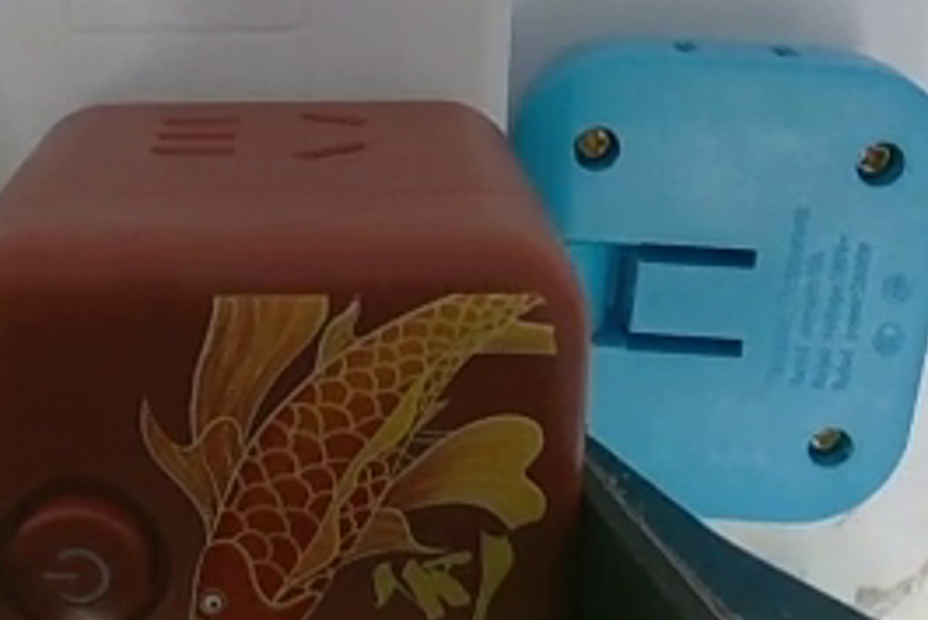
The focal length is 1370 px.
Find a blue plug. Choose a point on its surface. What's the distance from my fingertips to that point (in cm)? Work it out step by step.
Where the fingertips would meet: at (266, 464), depth ≈ 14.9 cm
Blue plug: at (754, 197), depth ≈ 17.9 cm
Forward = object depth - fingertip depth = 17.9 - 14.9 = 3.0 cm
Right of the fingertips ≈ 6.3 cm
Down from the fingertips ≈ -3.1 cm
Distance = √(forward² + right² + down²) = √(3.0² + 6.3² + (-3.1)²) = 7.6 cm
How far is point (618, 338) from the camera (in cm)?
18.6
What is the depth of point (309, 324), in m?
0.111
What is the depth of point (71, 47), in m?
0.167
